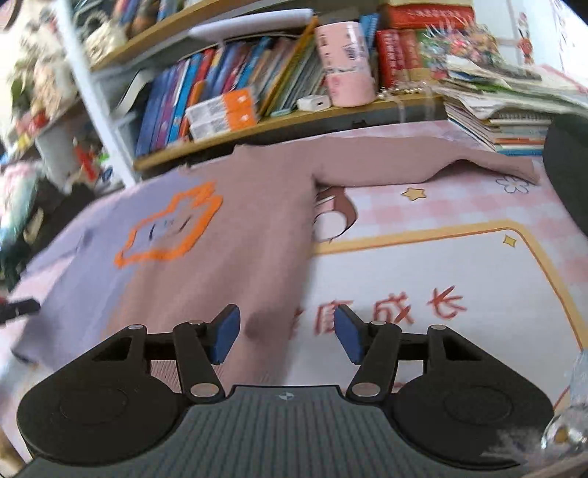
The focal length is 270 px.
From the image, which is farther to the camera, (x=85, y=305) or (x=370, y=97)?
(x=370, y=97)

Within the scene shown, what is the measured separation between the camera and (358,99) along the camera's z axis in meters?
0.443

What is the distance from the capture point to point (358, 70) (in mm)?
407

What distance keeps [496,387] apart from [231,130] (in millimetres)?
587

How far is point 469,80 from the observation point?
269 mm

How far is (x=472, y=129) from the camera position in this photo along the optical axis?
322 millimetres

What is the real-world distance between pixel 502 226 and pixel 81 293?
1.533ft

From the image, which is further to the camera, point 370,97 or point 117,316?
point 370,97

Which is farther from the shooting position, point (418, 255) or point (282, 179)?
point (282, 179)

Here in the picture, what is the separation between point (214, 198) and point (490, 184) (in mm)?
346

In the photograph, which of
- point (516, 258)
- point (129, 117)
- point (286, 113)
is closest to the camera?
point (516, 258)

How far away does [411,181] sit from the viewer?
276 millimetres

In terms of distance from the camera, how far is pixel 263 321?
180 millimetres

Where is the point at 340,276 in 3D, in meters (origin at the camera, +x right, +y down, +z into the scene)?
(0.043, 0.024, 0.204)

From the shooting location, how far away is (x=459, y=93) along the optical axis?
0.293 m

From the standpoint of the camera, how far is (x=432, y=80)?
1.388 feet

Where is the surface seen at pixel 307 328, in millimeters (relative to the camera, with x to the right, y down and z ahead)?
(15, 55, 177)

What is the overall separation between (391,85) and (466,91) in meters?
0.211

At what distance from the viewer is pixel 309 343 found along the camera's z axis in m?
0.167

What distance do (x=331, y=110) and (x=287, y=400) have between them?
1.699 feet

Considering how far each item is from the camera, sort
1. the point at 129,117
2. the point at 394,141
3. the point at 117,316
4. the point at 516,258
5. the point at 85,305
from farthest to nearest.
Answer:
the point at 129,117
the point at 394,141
the point at 85,305
the point at 117,316
the point at 516,258

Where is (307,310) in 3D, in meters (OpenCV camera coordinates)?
(0.016, 0.046, 0.188)

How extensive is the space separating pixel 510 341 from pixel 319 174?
0.887 ft
